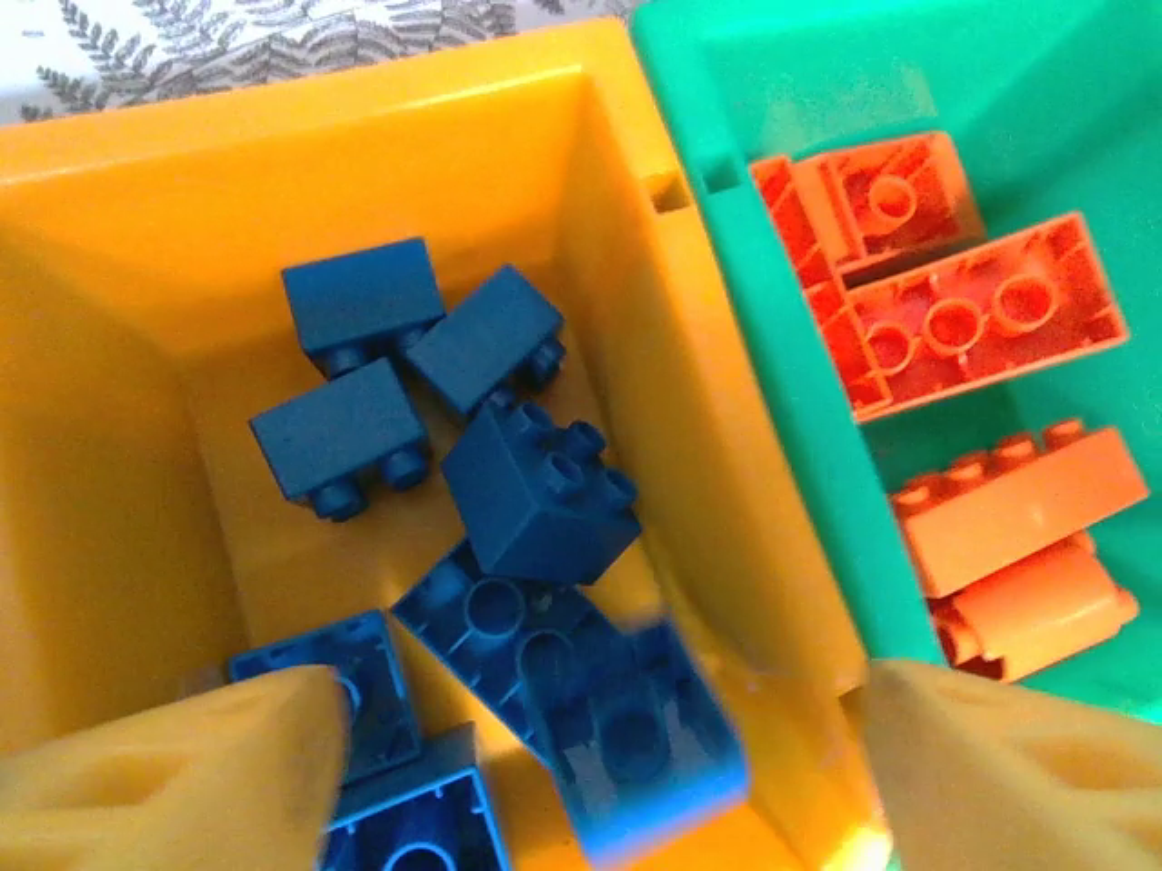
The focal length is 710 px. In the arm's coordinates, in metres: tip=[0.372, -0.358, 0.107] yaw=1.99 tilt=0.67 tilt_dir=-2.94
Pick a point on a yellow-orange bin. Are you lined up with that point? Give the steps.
Yellow-orange bin: pixel (109, 363)
Spot straight below the gripper: (551, 652)
Offset right in the picture ≈ -0.088 m
Offset up in the picture ≈ 0.057 m
Picture right, in the arm's axes = (cos(yaw), sin(yaw)) = (cos(1.99), sin(1.99)) = (-0.407, 0.913)
Picture up, in the arm's axes = (-sin(yaw), cos(yaw)) = (-0.913, -0.407)
Move = offset right × picture right + offset up × picture up = -0.088 × (-0.407, 0.913) + 0.057 × (-0.913, -0.407) = (-0.016, -0.104) m
Goal = tip + move = (0.372, -0.358) + (-0.016, -0.104) = (0.356, -0.462) m
Distance to move = √((-0.016)² + (-0.104)²) = 0.105 m
Lined up (within 0.02 m)? 0.105 ≥ 0.02, so no
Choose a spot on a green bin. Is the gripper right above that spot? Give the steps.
Green bin: pixel (783, 73)
Spot straight below the gripper: (551, 652)
Offset right in the picture ≈ 0.041 m
Offset up in the picture ≈ 0.114 m
Picture right, in the arm's axes = (cos(yaw), sin(yaw)) = (cos(1.99), sin(1.99)) = (-0.407, 0.913)
Picture up, in the arm's axes = (-sin(yaw), cos(yaw)) = (-0.913, -0.407)
Move = offset right × picture right + offset up × picture up = 0.041 × (-0.407, 0.913) + 0.114 × (-0.913, -0.407) = (-0.121, -0.009) m
Goal = tip + move = (0.372, -0.358) + (-0.121, -0.009) = (0.251, -0.367) m
Distance to move = √((-0.121)² + (-0.009)²) = 0.121 m
Lined up (within 0.02 m)? 0.121 ≥ 0.02, so no
